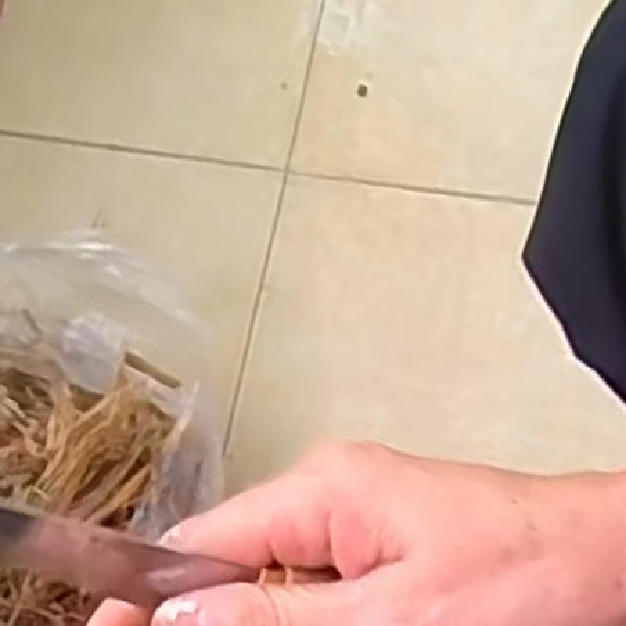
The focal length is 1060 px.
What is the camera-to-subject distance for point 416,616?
244 mm

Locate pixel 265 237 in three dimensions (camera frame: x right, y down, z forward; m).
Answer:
(-0.036, -0.055, 0.795)

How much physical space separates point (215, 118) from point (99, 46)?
5.18 inches

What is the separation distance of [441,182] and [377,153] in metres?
0.057

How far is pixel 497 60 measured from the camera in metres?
0.890

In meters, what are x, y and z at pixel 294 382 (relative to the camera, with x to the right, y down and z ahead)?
(-0.013, 0.049, 0.739)

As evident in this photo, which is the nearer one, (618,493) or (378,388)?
(618,493)

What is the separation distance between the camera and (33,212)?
0.809 m

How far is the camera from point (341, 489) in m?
0.257

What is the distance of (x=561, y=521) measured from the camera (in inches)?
9.99

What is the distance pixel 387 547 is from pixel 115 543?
65 millimetres

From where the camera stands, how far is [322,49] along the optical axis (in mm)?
891

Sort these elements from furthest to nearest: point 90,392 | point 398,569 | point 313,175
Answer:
1. point 313,175
2. point 90,392
3. point 398,569

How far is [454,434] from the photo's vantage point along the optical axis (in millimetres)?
722

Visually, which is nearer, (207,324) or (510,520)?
(510,520)

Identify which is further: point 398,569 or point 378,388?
point 378,388

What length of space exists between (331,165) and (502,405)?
0.232 metres

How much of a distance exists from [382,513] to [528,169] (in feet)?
1.970

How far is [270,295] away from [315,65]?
0.220 metres

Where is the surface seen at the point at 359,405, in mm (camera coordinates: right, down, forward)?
(31, 64, 733)

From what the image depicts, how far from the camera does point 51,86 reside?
86.7 centimetres

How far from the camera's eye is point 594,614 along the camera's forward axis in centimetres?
24.7

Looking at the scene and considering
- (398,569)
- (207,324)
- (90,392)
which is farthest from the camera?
(207,324)
